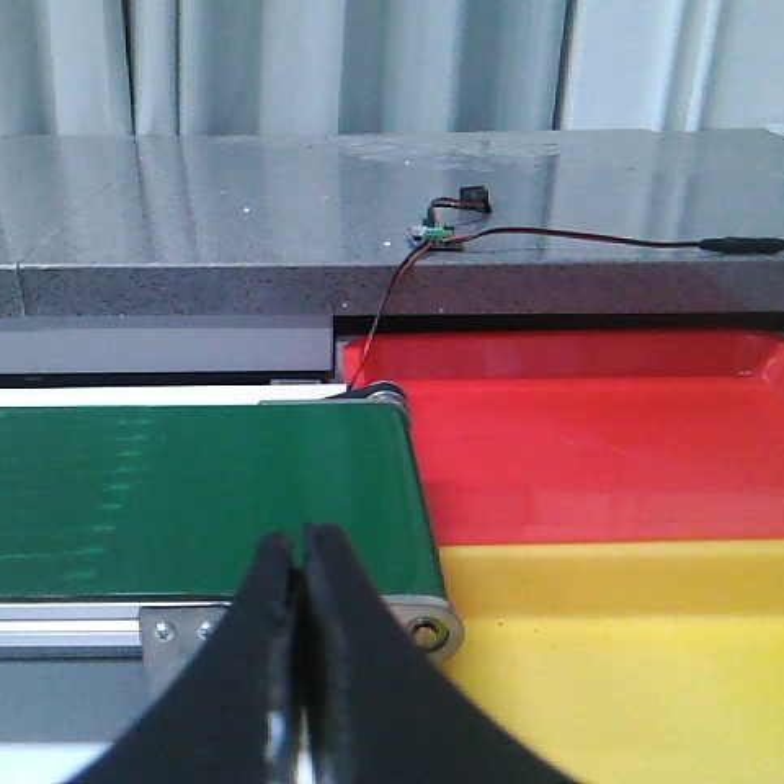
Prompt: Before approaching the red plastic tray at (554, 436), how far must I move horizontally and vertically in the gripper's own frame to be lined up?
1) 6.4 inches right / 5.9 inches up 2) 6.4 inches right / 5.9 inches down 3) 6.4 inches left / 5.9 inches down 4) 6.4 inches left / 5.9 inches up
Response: 2) 6.4 inches right / 5.9 inches down

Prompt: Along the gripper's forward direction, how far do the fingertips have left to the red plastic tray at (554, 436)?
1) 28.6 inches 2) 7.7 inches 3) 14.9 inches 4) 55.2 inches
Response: 3) 14.9 inches

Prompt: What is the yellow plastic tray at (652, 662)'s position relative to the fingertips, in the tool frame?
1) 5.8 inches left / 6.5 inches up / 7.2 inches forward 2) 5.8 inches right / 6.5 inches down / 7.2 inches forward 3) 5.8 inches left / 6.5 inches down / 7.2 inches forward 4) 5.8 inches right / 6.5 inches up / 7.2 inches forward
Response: 2) 5.8 inches right / 6.5 inches down / 7.2 inches forward

